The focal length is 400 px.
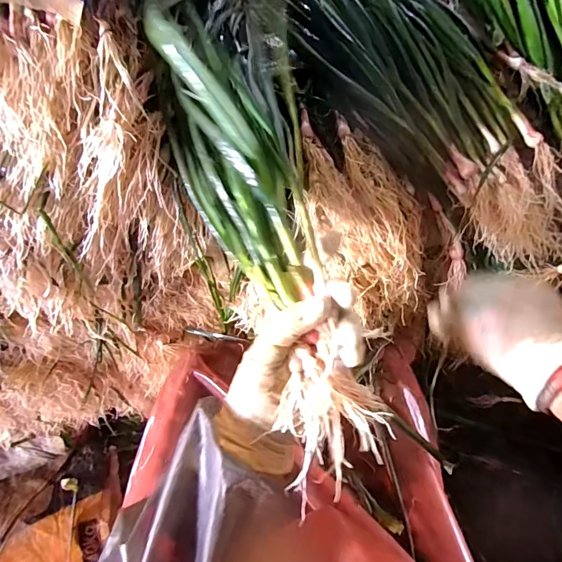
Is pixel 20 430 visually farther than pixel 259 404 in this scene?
Yes

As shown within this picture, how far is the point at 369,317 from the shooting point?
18.40 inches

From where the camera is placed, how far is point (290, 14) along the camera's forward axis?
45.5 cm

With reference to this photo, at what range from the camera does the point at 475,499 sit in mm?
733

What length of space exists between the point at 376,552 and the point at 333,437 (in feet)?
0.248

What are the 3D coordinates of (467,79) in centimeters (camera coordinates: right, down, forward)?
(19.9, -21.5, 41.6)

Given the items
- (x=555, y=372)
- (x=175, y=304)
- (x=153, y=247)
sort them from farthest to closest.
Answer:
1. (x=175, y=304)
2. (x=153, y=247)
3. (x=555, y=372)

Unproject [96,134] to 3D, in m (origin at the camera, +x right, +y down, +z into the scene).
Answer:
(-0.153, -0.122, 0.326)

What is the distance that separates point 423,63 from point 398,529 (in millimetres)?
486

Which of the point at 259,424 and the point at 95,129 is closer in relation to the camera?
the point at 259,424

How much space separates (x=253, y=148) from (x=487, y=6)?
1.476ft

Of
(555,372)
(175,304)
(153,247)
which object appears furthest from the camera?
(175,304)

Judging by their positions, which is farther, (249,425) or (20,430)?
(20,430)

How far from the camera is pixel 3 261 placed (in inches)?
14.27

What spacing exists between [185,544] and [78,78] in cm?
36.3

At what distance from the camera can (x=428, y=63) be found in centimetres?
42.4

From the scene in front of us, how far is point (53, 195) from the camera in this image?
33.8cm

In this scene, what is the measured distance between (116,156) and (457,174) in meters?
0.335

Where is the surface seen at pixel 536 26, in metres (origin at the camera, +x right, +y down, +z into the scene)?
(0.295, -0.295, 0.449)

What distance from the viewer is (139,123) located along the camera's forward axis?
33.1 centimetres

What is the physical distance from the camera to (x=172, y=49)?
294 millimetres

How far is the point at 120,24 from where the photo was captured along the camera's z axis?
1.106 ft

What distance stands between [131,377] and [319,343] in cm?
49.9
